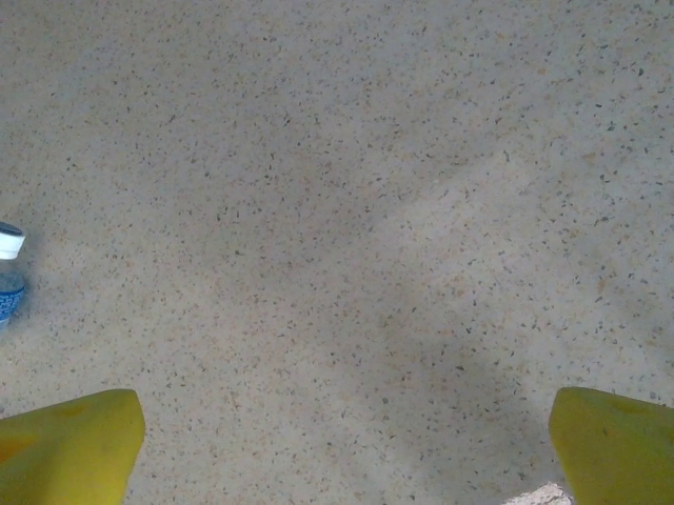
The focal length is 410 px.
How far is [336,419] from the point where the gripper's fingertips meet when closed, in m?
0.184

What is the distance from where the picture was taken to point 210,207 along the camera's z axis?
0.310 meters

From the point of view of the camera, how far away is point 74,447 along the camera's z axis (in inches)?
2.81

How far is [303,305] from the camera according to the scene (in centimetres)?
27.9

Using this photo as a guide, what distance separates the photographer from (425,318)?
0.255 m

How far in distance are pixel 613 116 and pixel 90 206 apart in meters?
0.387

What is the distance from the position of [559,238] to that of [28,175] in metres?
0.435

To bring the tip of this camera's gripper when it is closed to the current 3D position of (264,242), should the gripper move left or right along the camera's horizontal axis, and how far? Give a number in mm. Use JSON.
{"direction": "left", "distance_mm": 54}

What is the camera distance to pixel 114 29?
36.2cm

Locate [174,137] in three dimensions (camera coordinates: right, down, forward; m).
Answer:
(-0.131, -0.096, 0.328)

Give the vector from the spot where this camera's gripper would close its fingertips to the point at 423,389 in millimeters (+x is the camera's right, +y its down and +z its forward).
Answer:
(51, 46, 157)

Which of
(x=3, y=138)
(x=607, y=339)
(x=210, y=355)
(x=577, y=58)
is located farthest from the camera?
(x=3, y=138)

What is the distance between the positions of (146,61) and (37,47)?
134 millimetres

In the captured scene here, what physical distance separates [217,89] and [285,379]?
8.89 inches

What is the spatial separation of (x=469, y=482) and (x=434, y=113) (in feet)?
0.748

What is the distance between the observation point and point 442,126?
0.267m

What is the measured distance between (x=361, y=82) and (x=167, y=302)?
0.215 m

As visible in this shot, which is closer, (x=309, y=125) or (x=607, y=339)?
(x=607, y=339)

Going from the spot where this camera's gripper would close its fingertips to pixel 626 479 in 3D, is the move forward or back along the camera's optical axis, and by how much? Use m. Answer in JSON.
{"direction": "back", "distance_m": 0.022}

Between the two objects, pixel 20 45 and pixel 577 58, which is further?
pixel 20 45

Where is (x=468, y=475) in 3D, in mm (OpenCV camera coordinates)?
(75, 127, 238)

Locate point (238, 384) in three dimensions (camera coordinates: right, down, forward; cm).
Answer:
(-6.9, 8.9, 28.6)

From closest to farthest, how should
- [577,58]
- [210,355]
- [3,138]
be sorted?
[577,58] → [210,355] → [3,138]

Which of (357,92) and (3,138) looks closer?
(357,92)

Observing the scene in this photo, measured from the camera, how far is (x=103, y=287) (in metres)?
0.330

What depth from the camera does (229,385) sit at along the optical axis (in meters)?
0.288

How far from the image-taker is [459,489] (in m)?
0.238
